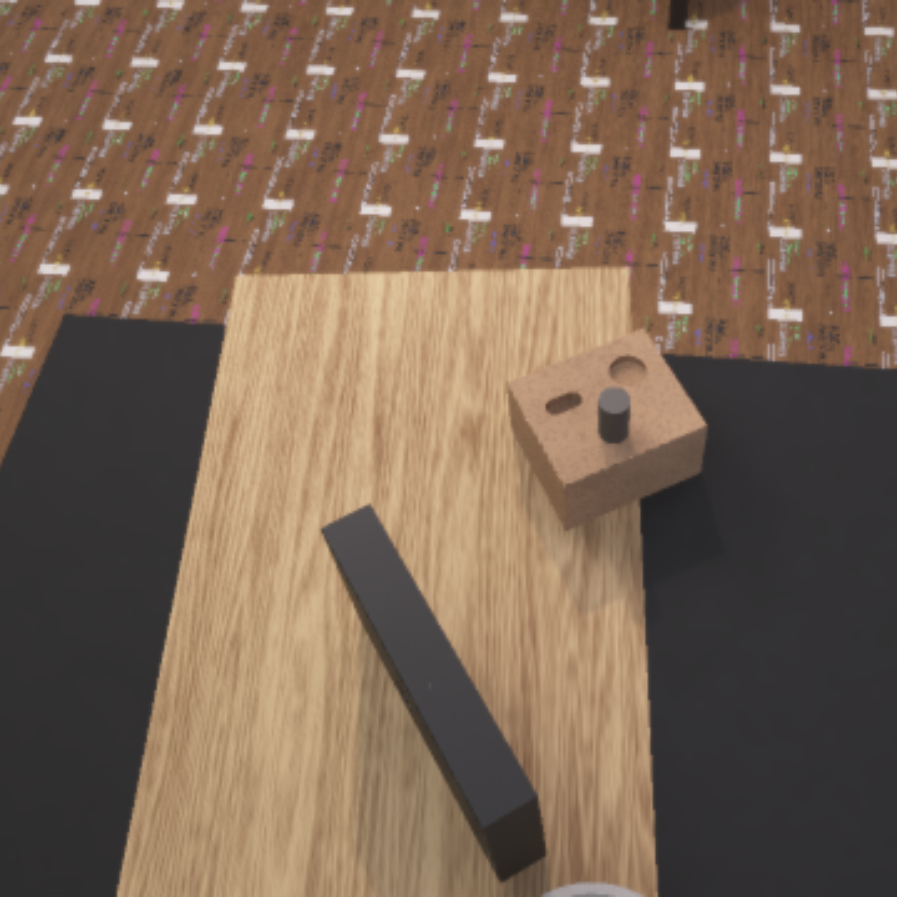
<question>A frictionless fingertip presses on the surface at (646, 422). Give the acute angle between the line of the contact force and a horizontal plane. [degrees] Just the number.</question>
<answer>90</answer>
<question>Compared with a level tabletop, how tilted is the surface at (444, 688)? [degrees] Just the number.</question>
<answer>0</answer>
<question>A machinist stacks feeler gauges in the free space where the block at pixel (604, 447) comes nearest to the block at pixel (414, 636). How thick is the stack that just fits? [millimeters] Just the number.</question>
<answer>87</answer>
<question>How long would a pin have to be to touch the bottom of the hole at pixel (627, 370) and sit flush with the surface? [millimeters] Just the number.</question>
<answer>5</answer>
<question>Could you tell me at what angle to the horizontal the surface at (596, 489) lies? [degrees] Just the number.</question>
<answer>90</answer>
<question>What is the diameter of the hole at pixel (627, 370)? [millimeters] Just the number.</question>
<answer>19</answer>
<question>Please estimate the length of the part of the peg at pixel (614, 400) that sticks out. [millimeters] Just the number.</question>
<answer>26</answer>
